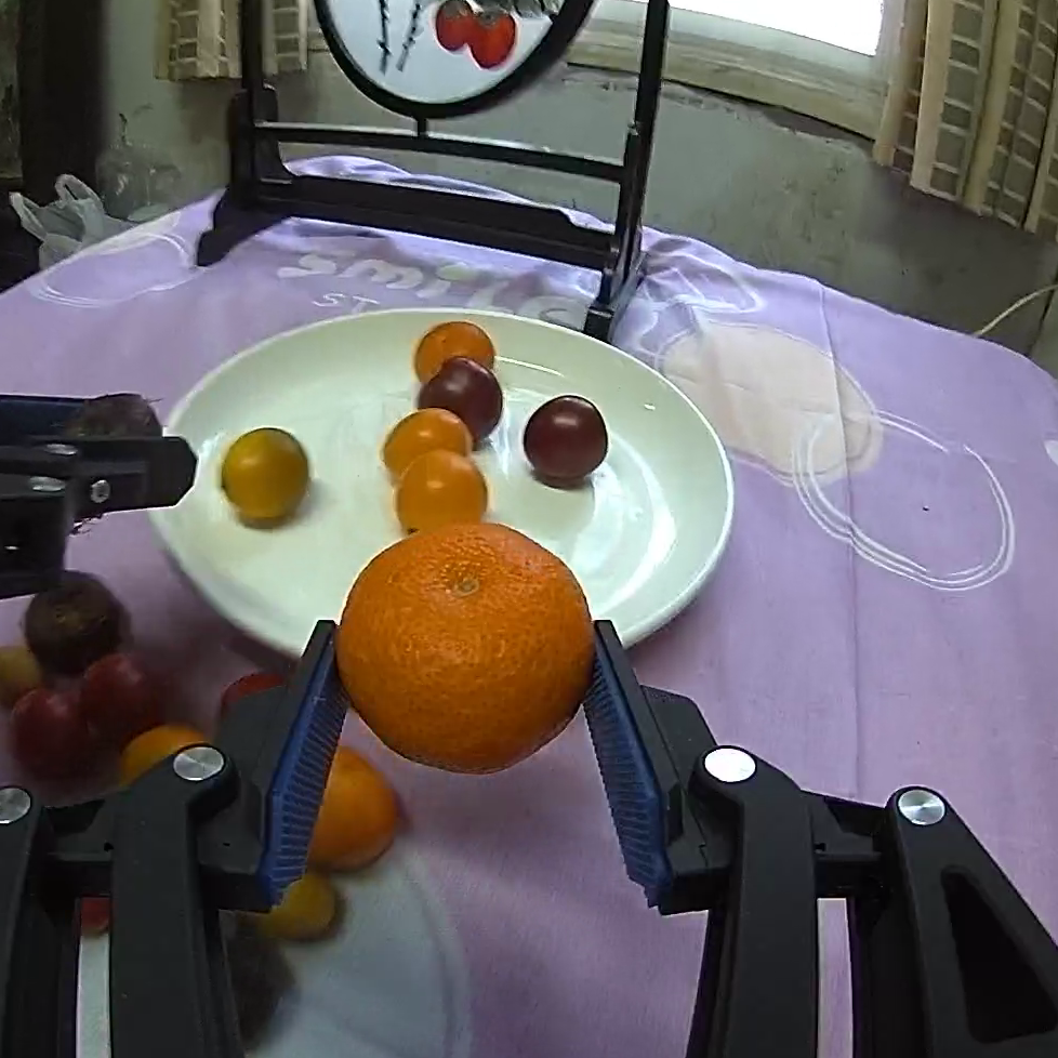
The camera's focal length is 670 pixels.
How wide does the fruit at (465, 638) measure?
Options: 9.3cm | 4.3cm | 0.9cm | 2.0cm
4.3cm
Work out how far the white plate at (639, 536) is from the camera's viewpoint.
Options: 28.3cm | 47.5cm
28.3cm
